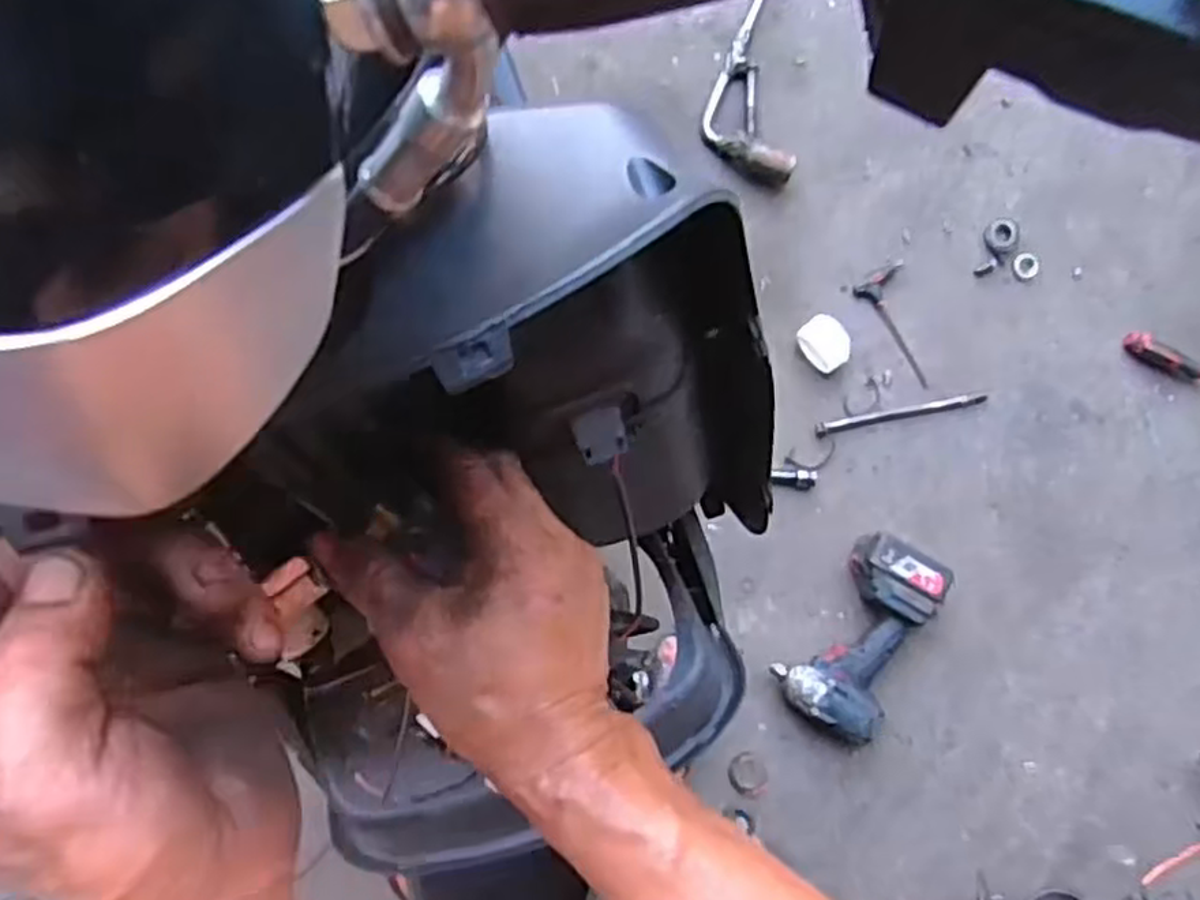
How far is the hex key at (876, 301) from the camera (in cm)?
120.6
